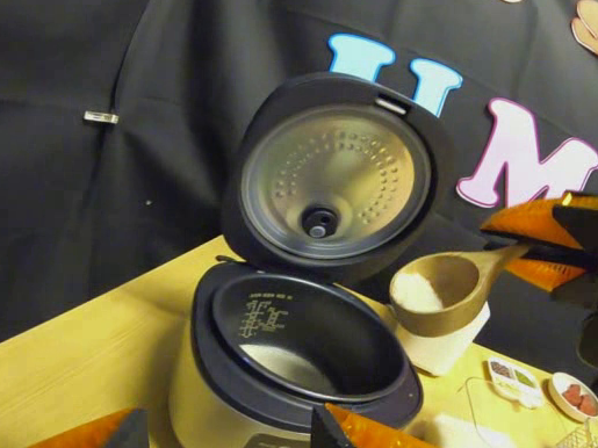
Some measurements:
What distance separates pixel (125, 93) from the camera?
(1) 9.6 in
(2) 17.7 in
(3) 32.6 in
3
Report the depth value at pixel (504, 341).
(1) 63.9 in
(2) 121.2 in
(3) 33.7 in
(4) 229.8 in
3
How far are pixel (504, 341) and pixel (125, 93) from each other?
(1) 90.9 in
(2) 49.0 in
2
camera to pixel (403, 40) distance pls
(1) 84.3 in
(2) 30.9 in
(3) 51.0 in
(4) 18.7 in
2
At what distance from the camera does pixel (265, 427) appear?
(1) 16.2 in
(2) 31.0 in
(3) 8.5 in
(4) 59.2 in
3
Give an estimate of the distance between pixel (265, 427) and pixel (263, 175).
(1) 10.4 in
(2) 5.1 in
1
